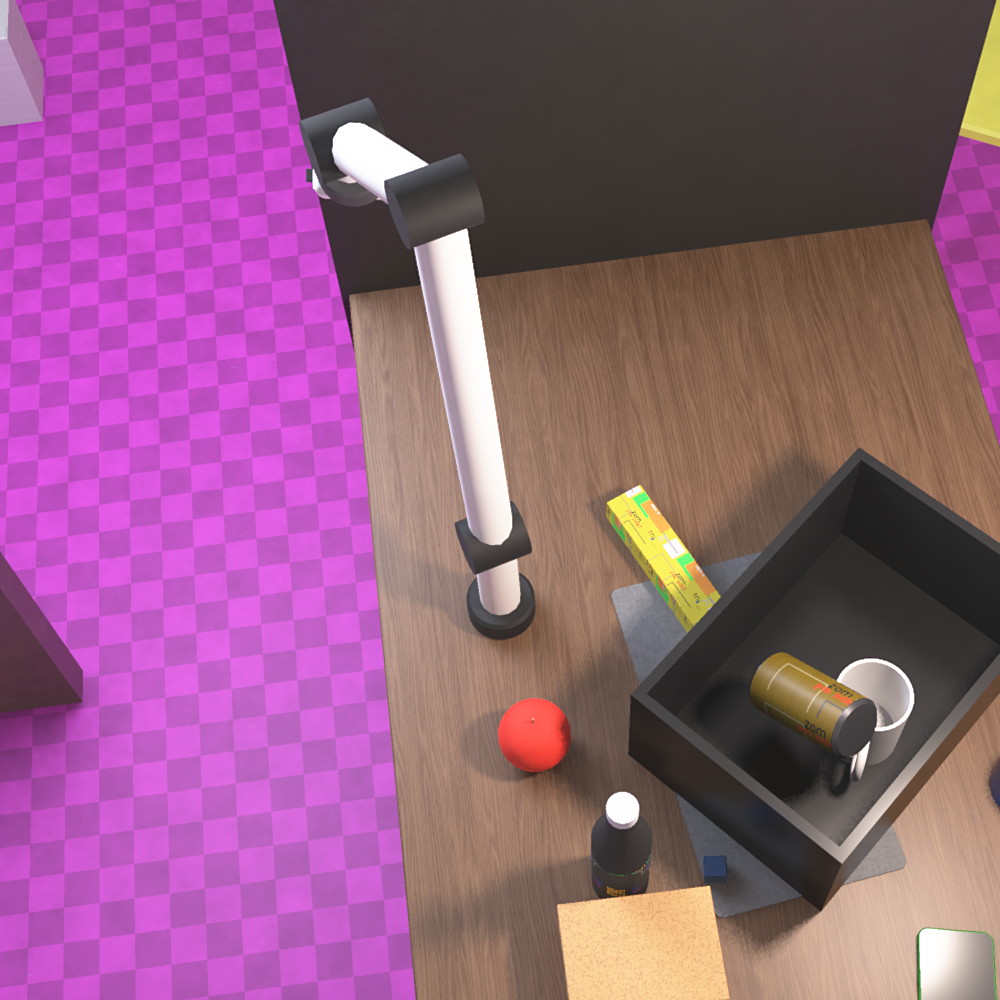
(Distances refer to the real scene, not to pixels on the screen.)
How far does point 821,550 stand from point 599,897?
47.4 cm

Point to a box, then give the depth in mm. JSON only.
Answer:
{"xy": [662, 556], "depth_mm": 1857}

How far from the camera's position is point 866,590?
6.115ft

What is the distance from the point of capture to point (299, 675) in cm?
277.8

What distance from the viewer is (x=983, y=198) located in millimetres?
3194

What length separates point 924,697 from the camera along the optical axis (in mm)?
1797

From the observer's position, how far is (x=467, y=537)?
1.69m

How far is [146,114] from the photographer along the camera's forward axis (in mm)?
3418

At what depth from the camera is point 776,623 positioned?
185.0 cm

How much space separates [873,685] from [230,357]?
1691 mm

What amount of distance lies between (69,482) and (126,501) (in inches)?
4.65

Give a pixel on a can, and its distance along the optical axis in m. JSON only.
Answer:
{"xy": [813, 705], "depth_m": 1.632}

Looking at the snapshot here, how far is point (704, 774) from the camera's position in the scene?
1.65 metres

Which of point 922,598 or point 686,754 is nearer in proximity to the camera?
point 686,754

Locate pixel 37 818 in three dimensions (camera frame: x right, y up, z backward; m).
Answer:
(-0.756, -0.521, -2.678)

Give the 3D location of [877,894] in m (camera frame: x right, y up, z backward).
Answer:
(0.391, -0.409, -1.698)

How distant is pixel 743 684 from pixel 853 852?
0.951ft

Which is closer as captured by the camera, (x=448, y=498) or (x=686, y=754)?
(x=686, y=754)
